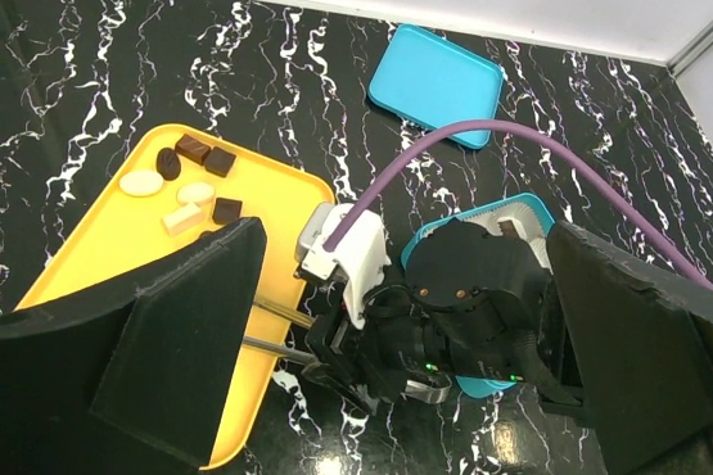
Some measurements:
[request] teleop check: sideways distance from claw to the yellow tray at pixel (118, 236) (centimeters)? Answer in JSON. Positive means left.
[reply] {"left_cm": 28.6}
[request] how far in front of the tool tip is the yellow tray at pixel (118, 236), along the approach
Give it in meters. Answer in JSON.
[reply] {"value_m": 0.181}
